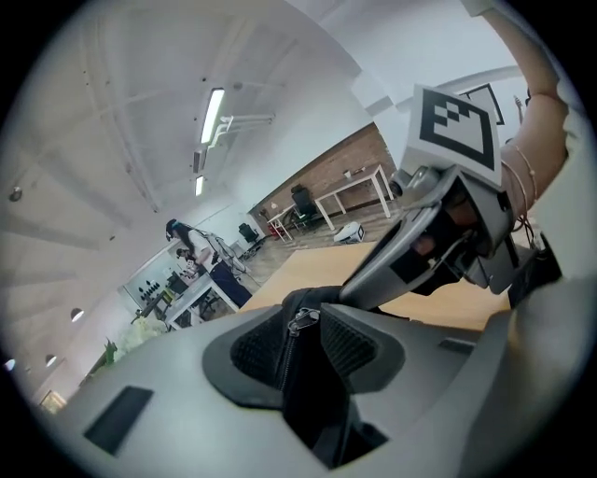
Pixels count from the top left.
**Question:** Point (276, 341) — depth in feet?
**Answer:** 0.3 ft

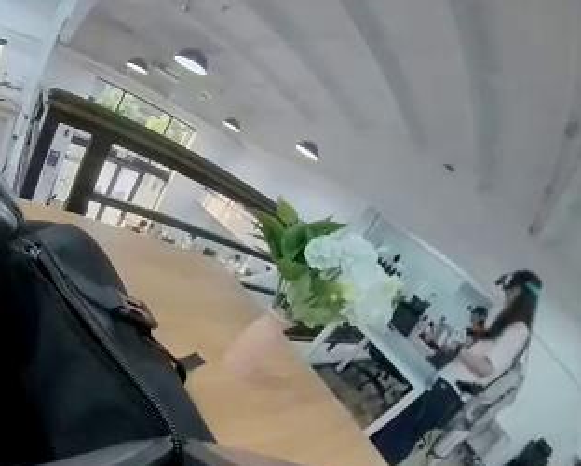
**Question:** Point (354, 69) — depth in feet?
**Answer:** 14.7 ft

